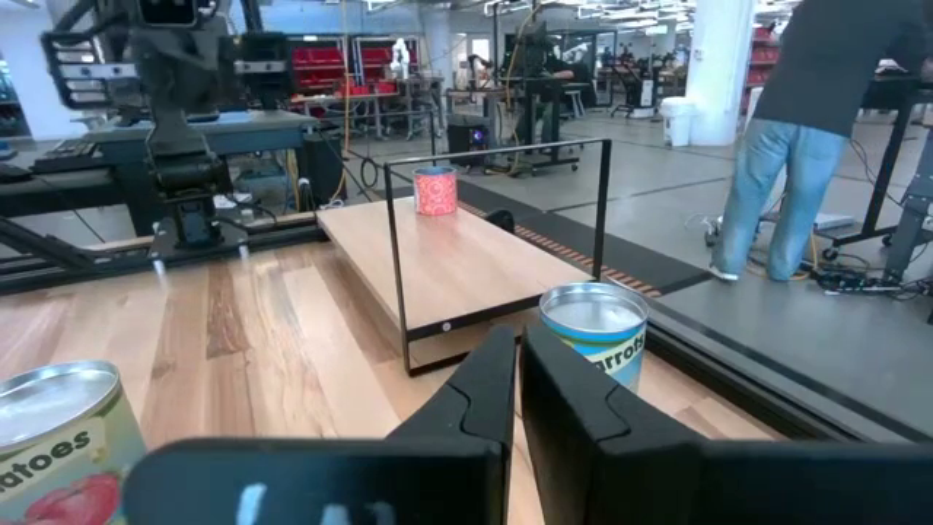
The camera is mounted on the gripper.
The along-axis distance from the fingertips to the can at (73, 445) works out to 0.079 meters.
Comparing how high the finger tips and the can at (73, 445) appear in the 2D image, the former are higher.
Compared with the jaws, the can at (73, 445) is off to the left.
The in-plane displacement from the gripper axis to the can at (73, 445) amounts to 0.197 meters to the left and 0.100 meters down.
